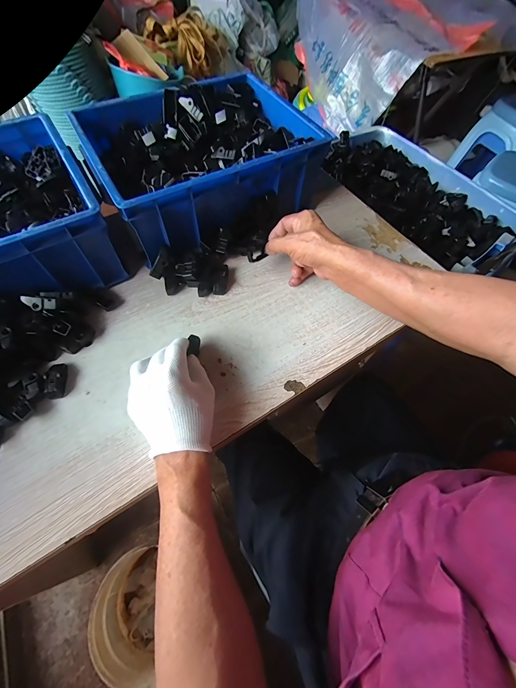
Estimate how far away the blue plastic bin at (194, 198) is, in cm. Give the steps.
Endpoints: (116, 207), (325, 129)
True span ≈ 38.4 cm
Span in the image = √((325 − 116)² + (207 − 129)²) = 223 px
Focal length ≈ 280 px
Depth = focal length × true span ÷ span in the image = 280 × 38.4 ÷ 223 = 48.2 cm
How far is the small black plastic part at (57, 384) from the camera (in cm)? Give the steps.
Endpoints: (55, 364), (55, 399)
True span ≈ 4.5 cm
Span in the image = 399 − 364 = 35 px
Depth = focal length × true span ÷ span in the image = 280 × 4.5 ÷ 35 = 36.0 cm
